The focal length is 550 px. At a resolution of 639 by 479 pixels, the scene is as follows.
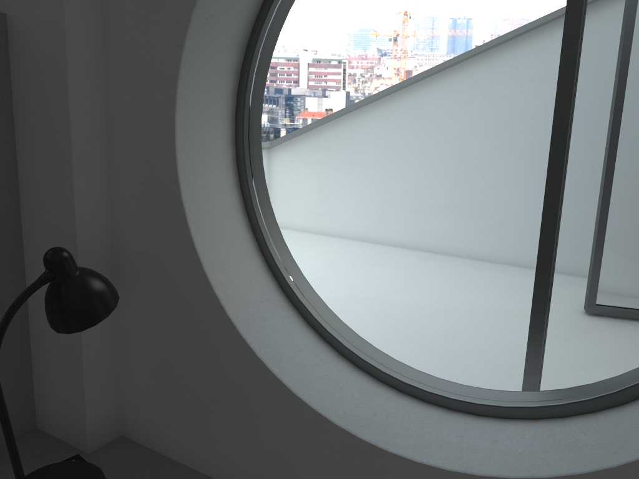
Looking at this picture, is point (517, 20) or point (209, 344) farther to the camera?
point (517, 20)

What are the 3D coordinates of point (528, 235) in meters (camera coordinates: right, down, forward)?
(7.65, 0.46, 20.27)

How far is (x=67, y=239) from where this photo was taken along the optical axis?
166 cm

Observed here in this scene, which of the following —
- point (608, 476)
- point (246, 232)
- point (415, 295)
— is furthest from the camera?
point (415, 295)

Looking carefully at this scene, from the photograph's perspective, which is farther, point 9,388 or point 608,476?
point 9,388

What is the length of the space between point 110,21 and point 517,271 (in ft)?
66.6

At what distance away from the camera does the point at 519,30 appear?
1951 centimetres

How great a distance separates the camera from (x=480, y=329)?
62.9 feet

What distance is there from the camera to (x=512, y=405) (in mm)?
1446

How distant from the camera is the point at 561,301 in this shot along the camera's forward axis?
34583mm

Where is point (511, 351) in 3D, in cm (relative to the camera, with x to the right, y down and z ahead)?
(643, 431, 1853)

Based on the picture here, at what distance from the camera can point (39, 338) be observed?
5.99 feet

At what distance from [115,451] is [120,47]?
50.0 inches

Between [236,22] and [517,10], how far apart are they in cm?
3272

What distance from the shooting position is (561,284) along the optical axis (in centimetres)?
3502

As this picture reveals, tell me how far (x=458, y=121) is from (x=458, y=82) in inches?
57.7

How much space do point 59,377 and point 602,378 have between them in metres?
35.8

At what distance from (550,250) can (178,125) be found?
18.0m

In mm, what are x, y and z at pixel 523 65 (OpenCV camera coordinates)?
(7295, -5629, 19806)

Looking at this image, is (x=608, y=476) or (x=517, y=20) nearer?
(x=608, y=476)

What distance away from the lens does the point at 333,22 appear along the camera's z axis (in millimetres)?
31197

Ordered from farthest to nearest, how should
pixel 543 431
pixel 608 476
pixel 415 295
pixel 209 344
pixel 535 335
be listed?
pixel 415 295, pixel 535 335, pixel 209 344, pixel 543 431, pixel 608 476

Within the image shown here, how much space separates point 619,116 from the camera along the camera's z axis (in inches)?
1300
